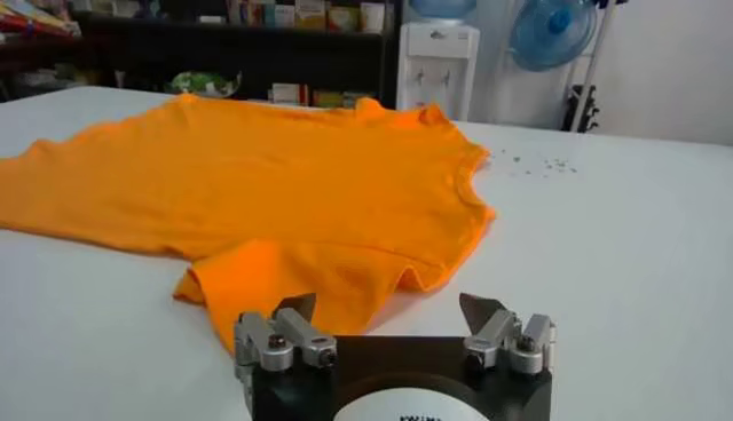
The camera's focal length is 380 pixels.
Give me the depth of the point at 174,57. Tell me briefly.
Measured from the camera, the point at 174,57 is 80.8 inches away.
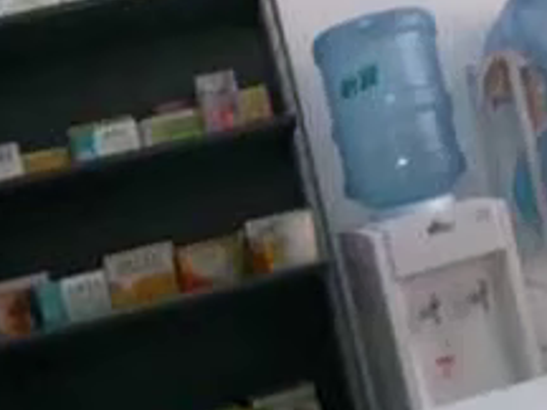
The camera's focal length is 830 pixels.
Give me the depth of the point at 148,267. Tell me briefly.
Measured from the camera, the point at 148,267 is 72.5 inches away.
